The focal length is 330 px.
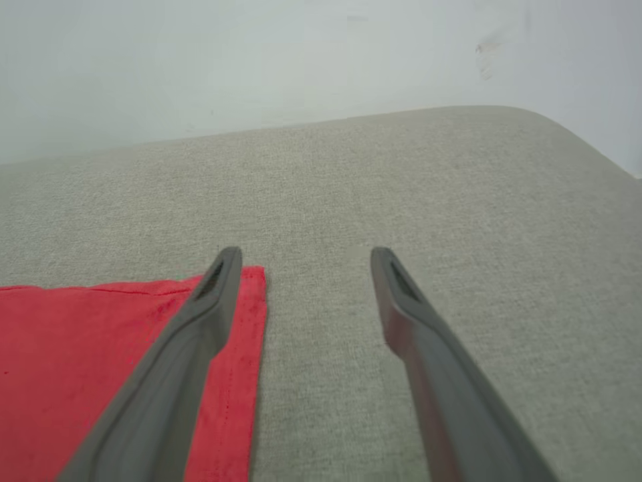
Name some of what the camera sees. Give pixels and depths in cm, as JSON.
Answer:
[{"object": "white wall", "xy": [210, 66], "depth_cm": 45.6}]

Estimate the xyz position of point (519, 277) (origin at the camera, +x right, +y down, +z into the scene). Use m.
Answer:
(0.117, 0.021, 0.196)

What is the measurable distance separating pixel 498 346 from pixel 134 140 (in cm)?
56.8

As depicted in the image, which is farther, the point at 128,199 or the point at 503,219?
the point at 128,199

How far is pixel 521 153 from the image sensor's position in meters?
0.29

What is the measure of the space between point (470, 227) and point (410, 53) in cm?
36.7

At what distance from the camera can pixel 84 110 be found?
471 mm

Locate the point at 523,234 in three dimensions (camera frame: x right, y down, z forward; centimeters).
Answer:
(13.4, -0.4, 22.1)

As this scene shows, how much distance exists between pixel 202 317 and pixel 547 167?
306 mm

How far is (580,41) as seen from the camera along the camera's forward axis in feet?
1.60

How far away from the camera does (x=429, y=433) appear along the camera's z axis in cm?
6.6

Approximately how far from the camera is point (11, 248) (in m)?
0.23

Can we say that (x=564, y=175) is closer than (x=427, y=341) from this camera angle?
No

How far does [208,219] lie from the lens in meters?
0.24

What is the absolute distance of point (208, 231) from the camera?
230 millimetres

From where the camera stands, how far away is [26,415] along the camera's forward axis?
0.14 m

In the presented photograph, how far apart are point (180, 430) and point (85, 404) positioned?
13.0 centimetres

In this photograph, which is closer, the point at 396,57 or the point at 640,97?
the point at 396,57
